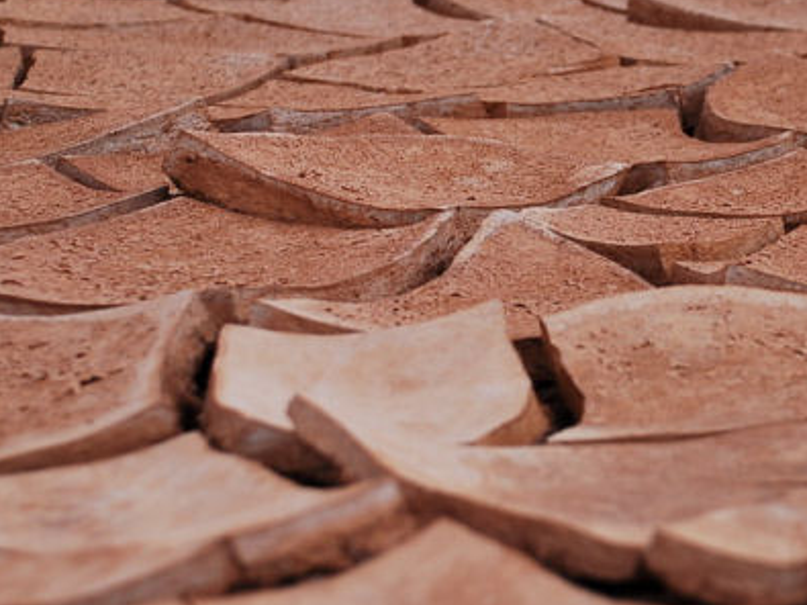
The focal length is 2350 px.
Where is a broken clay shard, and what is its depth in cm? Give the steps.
Location: (374, 174)
Edge pixels: (166, 170), (615, 182)
Span in the image = sqrt((615 - 166)^2 + (182 - 170)^2) = 449 px
Actual span ≈ 13.0 cm
Distance = focal length * actual span / span in the image = 2350 * 13.0 / 449 = 68.0 cm
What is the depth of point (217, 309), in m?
0.602
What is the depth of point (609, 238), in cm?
64.4
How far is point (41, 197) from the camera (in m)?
0.673
